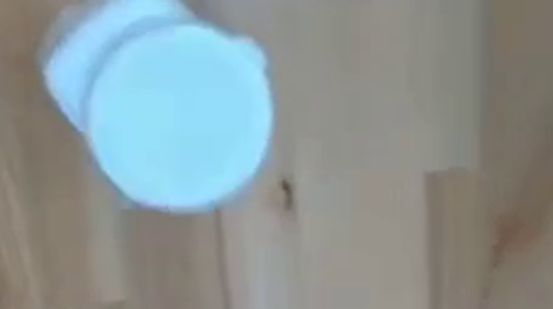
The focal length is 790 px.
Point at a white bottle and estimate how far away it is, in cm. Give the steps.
Location: (159, 81)
Opposite edges: (88, 145), (248, 38)
Size in pixels = √((248 − 88)² + (145 − 38)²) = 192 px
Real size ≈ 3.8 cm
Depth = focal length × real size / size in pixels = 790 × 3.8 / 192 = 15.6 cm
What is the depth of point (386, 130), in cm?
26.9
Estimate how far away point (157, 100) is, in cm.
15.5
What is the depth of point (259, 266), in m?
0.269
